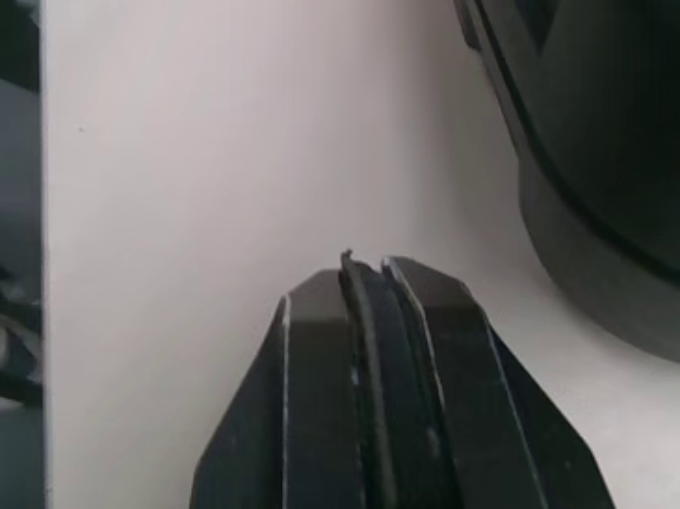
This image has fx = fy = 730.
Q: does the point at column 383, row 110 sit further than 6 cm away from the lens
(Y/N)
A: Y
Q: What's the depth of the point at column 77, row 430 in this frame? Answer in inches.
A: 4 in
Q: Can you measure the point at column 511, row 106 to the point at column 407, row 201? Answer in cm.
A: 3 cm
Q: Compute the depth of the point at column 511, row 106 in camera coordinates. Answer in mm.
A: 92 mm
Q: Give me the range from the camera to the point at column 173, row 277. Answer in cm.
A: 12 cm
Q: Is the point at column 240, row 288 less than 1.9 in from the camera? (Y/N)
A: N
